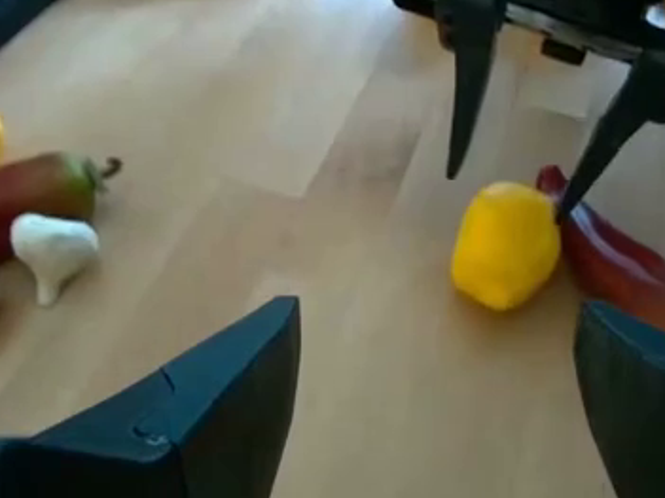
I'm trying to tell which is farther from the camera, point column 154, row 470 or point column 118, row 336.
Point column 118, row 336.
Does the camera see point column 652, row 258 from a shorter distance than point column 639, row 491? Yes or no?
no
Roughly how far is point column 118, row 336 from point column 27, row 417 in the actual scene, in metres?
About 0.05 metres, straight-line.
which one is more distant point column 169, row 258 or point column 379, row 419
Point column 169, row 258 is further.
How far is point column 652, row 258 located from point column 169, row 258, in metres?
0.23 metres
